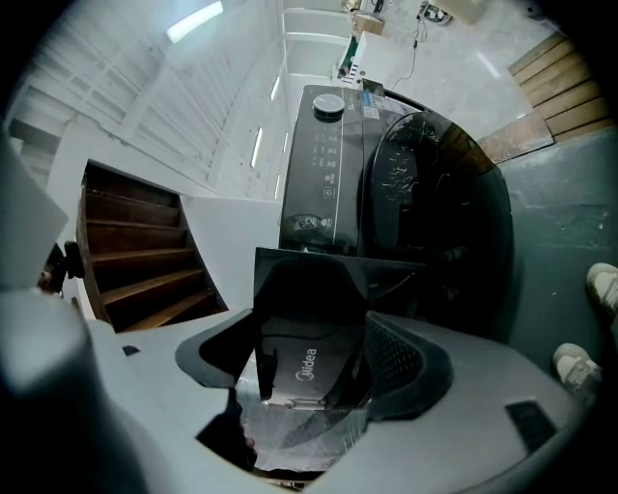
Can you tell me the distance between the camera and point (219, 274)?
1543 mm

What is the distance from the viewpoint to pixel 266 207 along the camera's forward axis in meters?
1.651

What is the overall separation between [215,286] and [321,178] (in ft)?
6.012

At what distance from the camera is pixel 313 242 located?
23.3cm

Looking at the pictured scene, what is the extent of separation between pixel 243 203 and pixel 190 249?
0.828 meters

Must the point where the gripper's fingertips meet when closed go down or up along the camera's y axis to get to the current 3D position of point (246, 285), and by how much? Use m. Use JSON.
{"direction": "down", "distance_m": 0.423}

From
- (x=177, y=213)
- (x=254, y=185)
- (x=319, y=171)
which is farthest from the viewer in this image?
(x=254, y=185)

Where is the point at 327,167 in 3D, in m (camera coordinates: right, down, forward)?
(0.028, -0.132, 0.234)

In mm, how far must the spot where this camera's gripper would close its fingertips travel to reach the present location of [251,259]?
1647

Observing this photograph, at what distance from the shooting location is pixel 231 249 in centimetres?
157.6

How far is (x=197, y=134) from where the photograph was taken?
5.115 ft

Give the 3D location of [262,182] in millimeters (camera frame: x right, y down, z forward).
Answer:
(-1622, -2027, 4506)

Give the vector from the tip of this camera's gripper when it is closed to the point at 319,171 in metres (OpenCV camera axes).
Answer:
(0.020, -0.177, 0.127)

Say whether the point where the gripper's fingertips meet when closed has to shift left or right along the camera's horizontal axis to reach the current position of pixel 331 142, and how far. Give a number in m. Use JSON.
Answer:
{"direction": "right", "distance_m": 0.044}

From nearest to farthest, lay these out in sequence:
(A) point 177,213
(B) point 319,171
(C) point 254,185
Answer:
(B) point 319,171, (A) point 177,213, (C) point 254,185

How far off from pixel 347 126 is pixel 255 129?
451.3 cm

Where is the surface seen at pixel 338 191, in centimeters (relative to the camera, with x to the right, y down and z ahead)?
(4.5, -8.7, 23.3)

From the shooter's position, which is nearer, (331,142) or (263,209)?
(331,142)

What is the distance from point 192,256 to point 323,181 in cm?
185.5

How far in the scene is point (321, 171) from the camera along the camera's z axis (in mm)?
234

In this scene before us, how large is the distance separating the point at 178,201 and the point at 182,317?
1.413 meters

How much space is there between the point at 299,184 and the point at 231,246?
5.333ft

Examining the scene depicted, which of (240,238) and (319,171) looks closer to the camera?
(319,171)

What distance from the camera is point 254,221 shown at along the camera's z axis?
1627mm

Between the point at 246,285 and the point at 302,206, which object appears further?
the point at 246,285

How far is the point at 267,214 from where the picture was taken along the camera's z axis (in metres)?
1.648

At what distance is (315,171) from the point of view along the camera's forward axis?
234 millimetres
